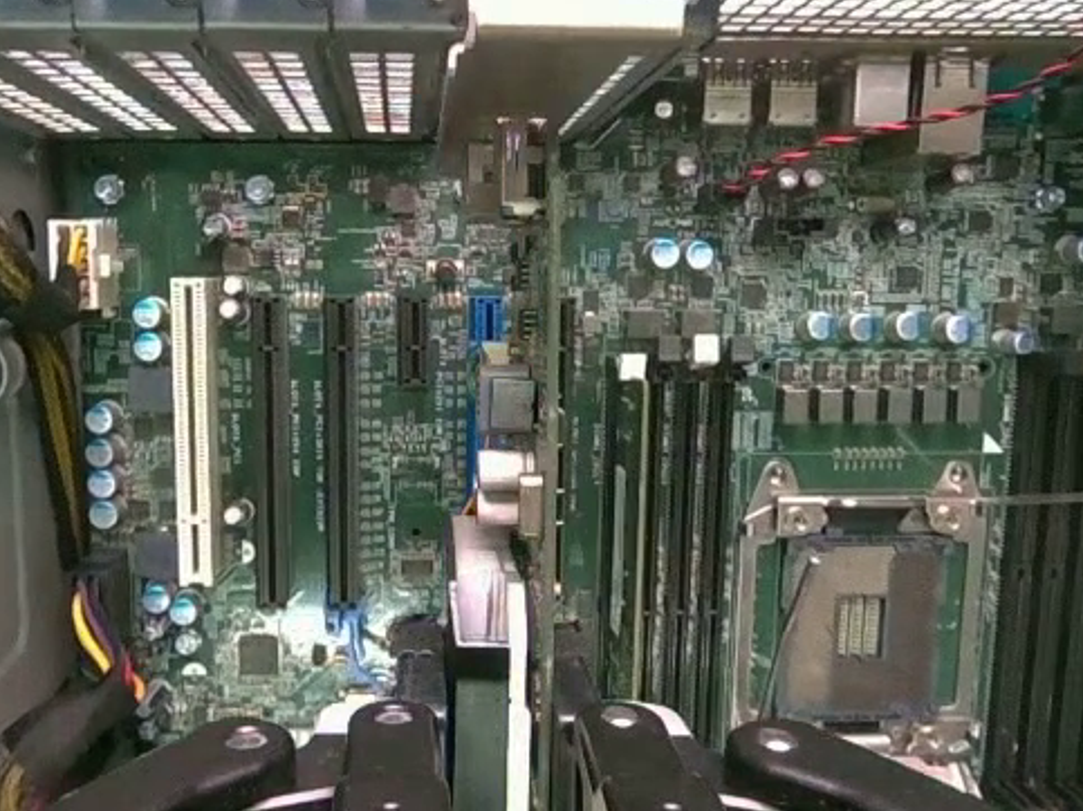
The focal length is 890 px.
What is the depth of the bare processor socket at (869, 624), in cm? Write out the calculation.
True size ≈ 5.6 cm
Opposite edges: (864, 720), (874, 543)
Size in the image = √((874 − 864)² + (720 − 543)²) = 177 px
Distance = focal length × true size / size in the image = 890 × 5.6 / 177 = 28.2 cm
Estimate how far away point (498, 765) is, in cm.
12.5
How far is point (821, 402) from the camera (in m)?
0.25
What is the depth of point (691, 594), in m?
0.27
